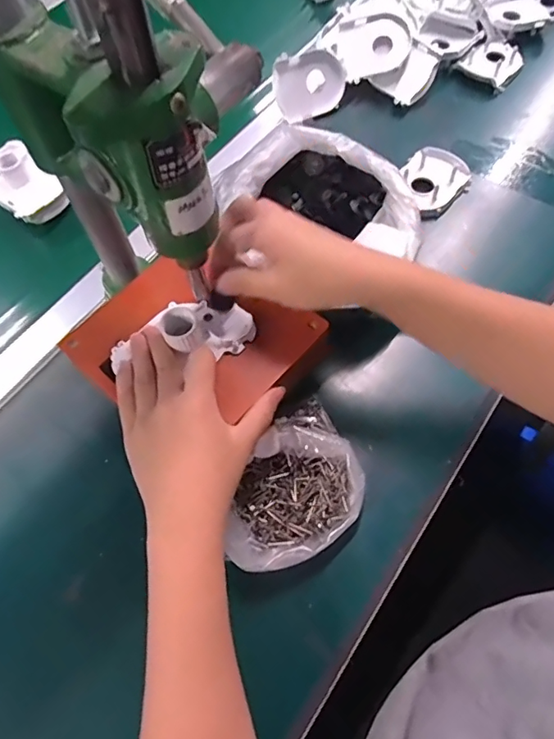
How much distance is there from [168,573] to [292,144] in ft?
1.26

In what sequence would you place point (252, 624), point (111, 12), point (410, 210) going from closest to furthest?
point (111, 12) → point (252, 624) → point (410, 210)

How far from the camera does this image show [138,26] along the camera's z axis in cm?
20.2

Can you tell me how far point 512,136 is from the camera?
56.7 cm

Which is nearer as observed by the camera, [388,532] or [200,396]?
[200,396]

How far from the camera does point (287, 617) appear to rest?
357 millimetres

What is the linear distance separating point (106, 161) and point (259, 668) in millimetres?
317

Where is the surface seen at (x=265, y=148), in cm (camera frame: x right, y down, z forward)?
(-1.1, -19.8, 45.6)

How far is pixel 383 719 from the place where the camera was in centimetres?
41.2

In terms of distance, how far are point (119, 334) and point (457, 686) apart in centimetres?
35.4

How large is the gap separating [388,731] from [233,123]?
31.02 inches

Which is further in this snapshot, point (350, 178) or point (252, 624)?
point (350, 178)

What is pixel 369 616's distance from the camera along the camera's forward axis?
0.37 metres

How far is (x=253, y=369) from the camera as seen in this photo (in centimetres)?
38.0

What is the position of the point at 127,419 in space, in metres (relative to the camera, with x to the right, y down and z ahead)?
(-0.101, 0.034, 0.343)

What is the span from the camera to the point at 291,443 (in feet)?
1.29

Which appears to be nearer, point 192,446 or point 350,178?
point 192,446

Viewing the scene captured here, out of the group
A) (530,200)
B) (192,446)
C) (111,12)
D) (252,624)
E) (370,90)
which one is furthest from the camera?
(370,90)

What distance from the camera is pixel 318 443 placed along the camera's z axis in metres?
0.39

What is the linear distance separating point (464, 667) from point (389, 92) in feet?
1.90

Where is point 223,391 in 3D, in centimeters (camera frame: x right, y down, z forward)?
(-3.9, 1.6, 36.9)

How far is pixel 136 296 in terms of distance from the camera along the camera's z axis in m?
0.42

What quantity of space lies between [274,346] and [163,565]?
0.564ft
